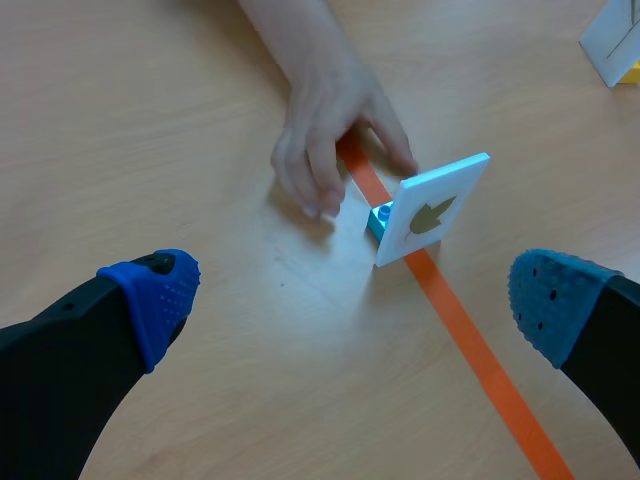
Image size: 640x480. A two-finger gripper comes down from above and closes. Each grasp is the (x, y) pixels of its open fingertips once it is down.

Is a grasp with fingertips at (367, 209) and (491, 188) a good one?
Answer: Yes

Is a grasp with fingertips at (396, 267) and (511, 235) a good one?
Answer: No

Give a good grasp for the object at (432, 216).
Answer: [[371, 225], [487, 177]]

